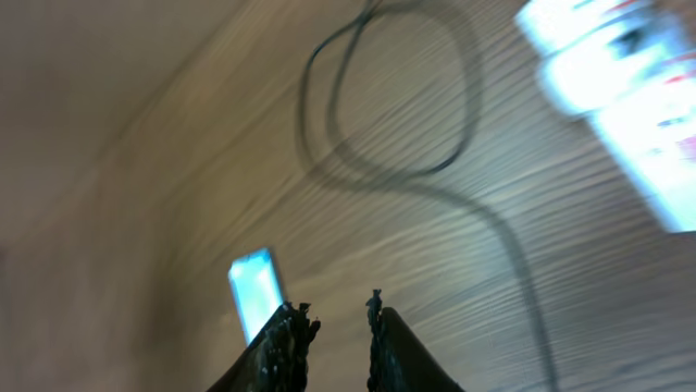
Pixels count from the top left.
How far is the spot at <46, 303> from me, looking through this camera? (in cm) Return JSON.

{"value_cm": 76.7}

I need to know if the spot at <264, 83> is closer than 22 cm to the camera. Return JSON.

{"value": false}

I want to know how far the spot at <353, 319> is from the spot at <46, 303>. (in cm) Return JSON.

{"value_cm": 77.1}

